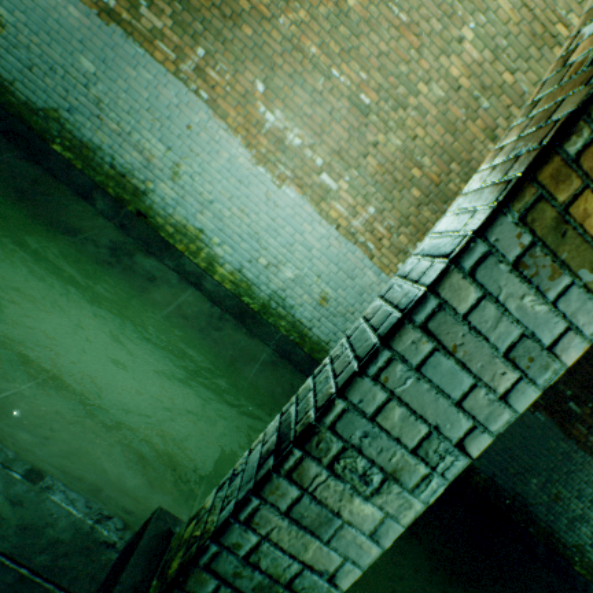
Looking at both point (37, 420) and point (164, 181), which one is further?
point (164, 181)

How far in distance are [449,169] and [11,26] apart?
5.48 meters

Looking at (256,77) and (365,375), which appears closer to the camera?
(365,375)

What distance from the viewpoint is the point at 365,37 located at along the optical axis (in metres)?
5.23

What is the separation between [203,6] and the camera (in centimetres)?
568

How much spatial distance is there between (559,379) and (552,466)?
4.81ft

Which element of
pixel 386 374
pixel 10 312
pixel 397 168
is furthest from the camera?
pixel 397 168

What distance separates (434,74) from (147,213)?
12.8ft

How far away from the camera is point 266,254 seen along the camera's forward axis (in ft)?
20.1

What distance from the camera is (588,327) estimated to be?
1109 mm

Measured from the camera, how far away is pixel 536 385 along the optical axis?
3.73 feet

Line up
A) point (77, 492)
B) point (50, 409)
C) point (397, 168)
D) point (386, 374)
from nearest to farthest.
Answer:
point (386, 374) < point (77, 492) < point (50, 409) < point (397, 168)

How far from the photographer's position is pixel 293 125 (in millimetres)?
5851

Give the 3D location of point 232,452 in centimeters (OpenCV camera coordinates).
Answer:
(-57, 144, 402)

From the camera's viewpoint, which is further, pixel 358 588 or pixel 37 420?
pixel 358 588

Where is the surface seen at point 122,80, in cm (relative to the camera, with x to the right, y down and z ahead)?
(-207, -261, 590)

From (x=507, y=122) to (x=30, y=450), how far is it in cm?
535

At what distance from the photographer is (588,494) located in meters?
6.43

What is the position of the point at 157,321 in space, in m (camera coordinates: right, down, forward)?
(-1.52, 0.31, 5.09)

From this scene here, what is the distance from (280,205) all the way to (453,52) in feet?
8.73

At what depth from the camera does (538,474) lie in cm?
641

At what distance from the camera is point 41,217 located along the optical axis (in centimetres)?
530

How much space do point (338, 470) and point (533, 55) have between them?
15.8 feet
